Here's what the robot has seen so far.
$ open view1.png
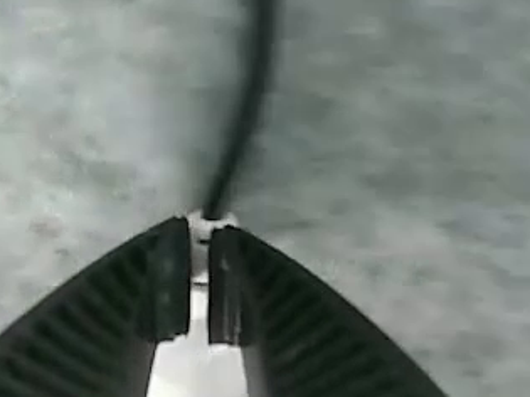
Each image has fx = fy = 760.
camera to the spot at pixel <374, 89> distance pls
Close to 4.5 inches.
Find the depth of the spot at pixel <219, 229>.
That's 4.9 inches.
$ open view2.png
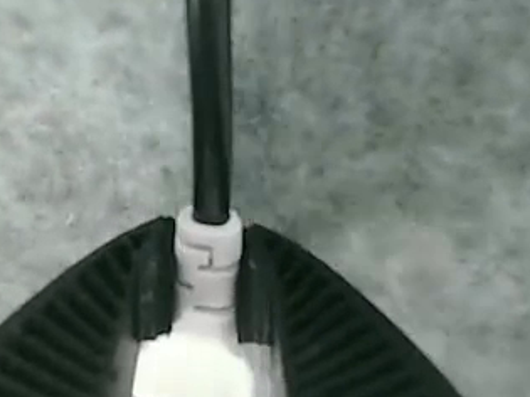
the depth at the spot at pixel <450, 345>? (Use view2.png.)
It's about 5.8 inches away.
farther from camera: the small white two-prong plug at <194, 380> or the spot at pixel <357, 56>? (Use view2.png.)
It's the small white two-prong plug at <194, 380>.
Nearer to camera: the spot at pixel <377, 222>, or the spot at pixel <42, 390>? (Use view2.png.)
The spot at pixel <42, 390> is in front.
